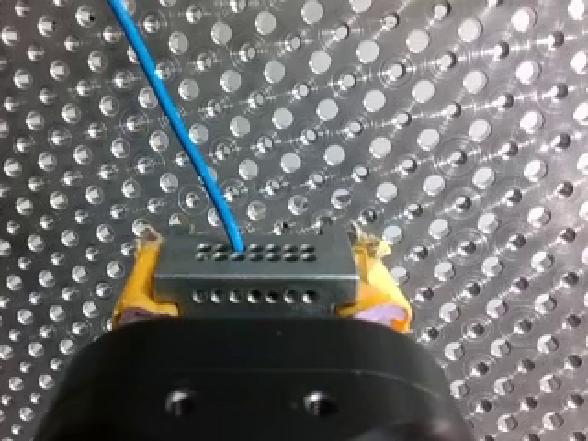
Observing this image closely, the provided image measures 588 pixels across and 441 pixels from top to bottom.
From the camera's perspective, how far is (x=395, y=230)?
25.1cm

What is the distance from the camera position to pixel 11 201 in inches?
10.90

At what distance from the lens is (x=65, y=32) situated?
0.825ft

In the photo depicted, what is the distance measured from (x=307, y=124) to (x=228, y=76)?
41 millimetres

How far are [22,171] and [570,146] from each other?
250 mm

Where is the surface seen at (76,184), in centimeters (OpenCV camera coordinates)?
(-10.8, -1.8, 26.9)

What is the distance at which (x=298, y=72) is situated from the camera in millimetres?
240

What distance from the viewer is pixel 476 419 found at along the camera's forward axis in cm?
26.9

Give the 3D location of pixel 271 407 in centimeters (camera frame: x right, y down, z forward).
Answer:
(-0.3, 2.4, 7.2)

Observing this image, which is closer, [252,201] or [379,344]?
[379,344]

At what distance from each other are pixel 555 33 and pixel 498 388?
0.512ft

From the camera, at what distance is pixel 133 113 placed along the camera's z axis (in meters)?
0.26

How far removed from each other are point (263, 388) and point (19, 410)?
0.973 feet

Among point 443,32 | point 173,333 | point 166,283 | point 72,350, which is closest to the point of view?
point 173,333

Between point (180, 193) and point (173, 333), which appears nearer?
point (173, 333)

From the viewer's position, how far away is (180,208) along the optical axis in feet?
0.86

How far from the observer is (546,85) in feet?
0.75

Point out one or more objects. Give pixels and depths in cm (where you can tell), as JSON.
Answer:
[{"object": "blue cable", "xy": [171, 114]}, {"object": "grey connector", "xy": [252, 271], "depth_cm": 11.3}]
